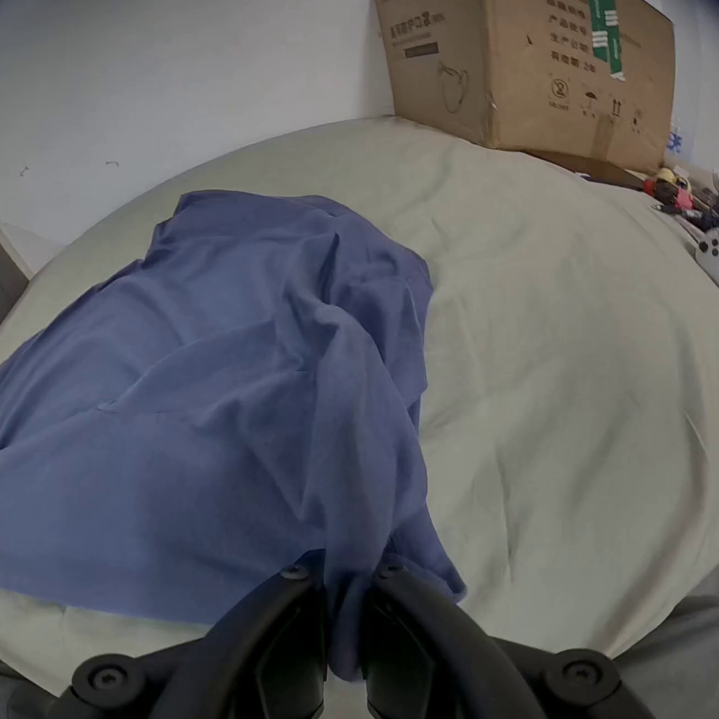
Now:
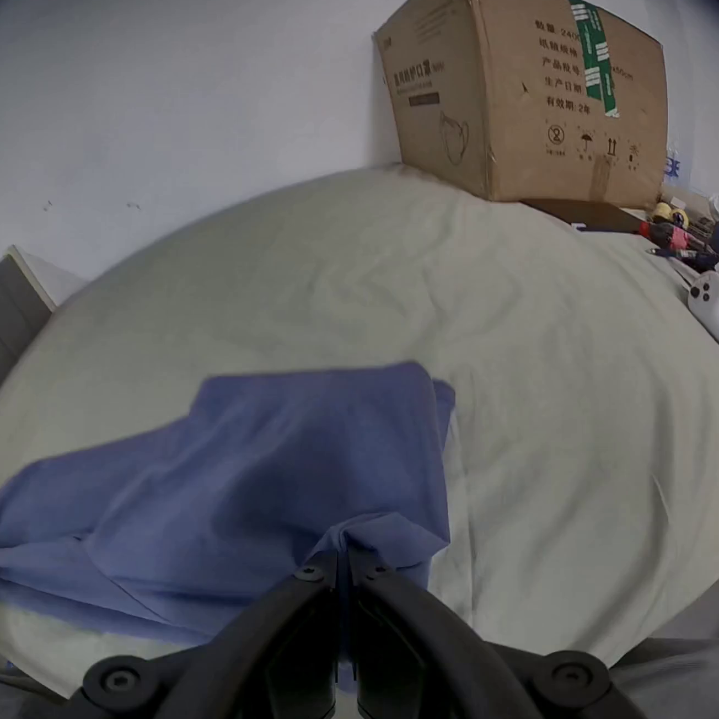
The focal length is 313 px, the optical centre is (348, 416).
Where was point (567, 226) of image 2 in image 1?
[571, 174]
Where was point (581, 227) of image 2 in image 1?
[586, 177]
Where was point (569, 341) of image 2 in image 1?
[585, 271]
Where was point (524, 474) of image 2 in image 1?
[554, 399]
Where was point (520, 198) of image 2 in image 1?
[521, 147]
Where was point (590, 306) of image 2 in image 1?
[602, 244]
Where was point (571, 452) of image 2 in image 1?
[600, 379]
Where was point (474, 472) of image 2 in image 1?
[498, 394]
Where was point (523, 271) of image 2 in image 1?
[530, 206]
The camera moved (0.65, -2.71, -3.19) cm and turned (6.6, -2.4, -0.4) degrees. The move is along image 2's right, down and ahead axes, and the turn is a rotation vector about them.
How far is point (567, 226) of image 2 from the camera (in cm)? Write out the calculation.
Same point in image 1: (571, 174)
Lens distortion: too large to triangulate
Estimated depth ≈ 34.9 cm
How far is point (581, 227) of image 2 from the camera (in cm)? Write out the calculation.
Same point in image 1: (586, 177)
Lens distortion: too large to triangulate
Estimated depth ≈ 34.0 cm
